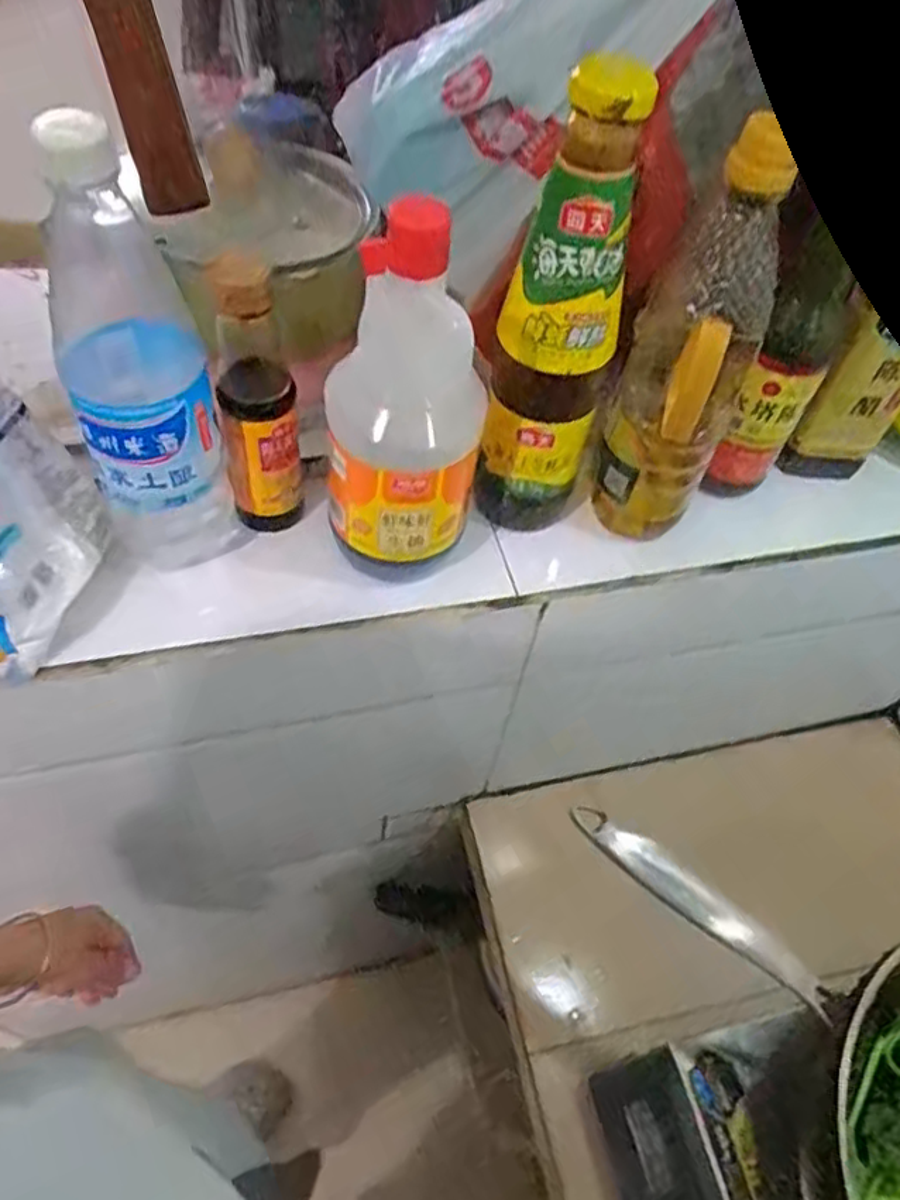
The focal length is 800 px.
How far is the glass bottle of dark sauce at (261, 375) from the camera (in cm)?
49.4
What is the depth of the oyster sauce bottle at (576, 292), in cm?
45.4
